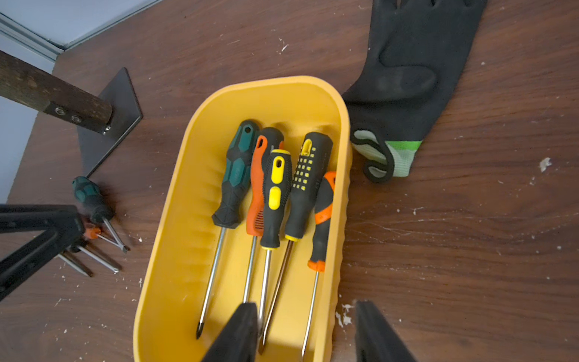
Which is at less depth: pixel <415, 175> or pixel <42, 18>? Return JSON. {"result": "pixel <415, 175>"}
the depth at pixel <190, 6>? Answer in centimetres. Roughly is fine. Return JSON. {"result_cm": 45}
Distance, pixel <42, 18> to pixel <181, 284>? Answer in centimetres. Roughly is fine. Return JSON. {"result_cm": 73}
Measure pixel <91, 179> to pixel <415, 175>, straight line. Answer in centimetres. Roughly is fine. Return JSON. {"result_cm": 51}
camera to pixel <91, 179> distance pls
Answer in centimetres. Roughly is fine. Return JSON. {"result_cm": 44}
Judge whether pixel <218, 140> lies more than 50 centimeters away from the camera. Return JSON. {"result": false}
